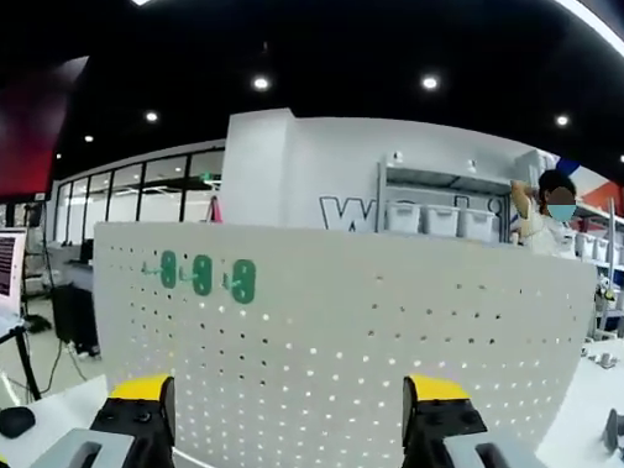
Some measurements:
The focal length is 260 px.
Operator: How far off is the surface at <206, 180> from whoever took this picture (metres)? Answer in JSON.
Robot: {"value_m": 3.444}
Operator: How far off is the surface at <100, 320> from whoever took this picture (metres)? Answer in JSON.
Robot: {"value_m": 0.309}
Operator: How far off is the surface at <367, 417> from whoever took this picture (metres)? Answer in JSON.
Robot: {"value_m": 0.218}
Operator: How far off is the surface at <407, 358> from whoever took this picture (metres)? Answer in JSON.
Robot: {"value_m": 0.215}
